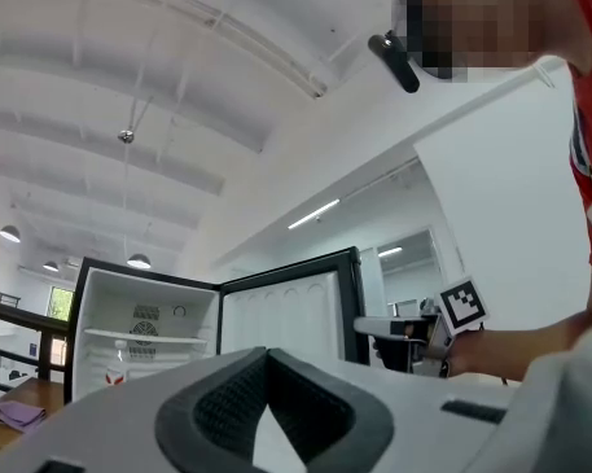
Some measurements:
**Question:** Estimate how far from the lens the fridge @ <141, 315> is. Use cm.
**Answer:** Approximately 52 cm.

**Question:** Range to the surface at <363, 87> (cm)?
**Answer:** Approximately 160 cm.

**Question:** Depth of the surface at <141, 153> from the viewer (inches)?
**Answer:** Approximately 105 in.

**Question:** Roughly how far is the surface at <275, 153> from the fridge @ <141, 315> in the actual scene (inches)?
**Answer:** Approximately 95 in.

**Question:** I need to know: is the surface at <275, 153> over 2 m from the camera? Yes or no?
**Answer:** Yes.

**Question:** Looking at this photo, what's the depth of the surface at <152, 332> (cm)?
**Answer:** Approximately 52 cm.

